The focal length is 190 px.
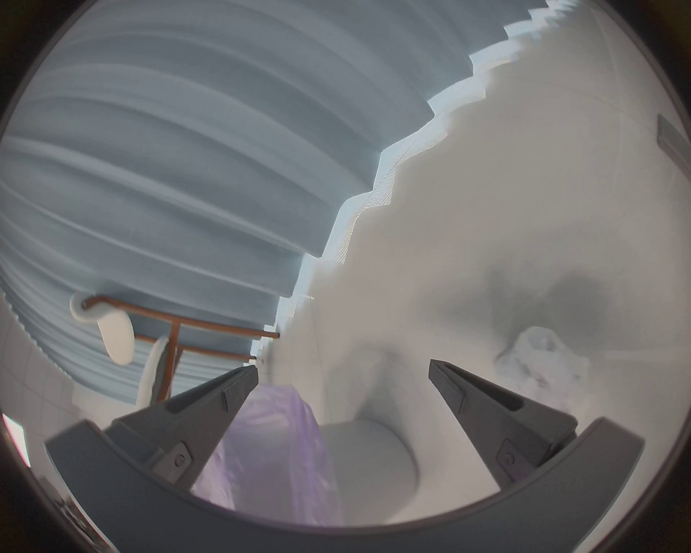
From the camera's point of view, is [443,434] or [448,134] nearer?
[443,434]

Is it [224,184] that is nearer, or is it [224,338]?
[224,184]

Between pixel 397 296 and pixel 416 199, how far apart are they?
200mm

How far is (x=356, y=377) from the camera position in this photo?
1.101 feet

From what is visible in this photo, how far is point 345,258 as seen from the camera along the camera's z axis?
1.611 ft

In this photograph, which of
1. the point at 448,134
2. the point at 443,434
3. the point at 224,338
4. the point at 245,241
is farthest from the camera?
the point at 224,338

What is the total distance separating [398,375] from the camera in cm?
26.9

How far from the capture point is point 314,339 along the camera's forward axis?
0.494 metres

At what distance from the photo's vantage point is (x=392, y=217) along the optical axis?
391 millimetres

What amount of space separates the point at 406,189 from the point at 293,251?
0.395 meters

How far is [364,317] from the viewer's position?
37.1 cm

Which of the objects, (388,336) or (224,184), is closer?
(388,336)

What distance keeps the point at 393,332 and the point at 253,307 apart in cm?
54.2

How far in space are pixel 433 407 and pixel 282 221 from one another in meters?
0.480

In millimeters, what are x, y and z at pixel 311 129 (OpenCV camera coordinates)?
(-67, -301, 318)

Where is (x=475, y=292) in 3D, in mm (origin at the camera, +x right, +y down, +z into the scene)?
(174, 21, 216)

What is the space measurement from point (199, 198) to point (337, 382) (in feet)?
1.637

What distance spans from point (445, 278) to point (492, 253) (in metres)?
0.077

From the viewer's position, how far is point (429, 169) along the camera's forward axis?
0.338 metres

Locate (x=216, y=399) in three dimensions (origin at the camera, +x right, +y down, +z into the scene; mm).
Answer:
(-46, 44, 51)

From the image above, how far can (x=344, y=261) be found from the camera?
0.493m

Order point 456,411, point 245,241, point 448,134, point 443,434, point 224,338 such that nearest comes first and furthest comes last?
1. point 456,411
2. point 443,434
3. point 448,134
4. point 245,241
5. point 224,338

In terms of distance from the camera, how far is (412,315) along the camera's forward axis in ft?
0.934
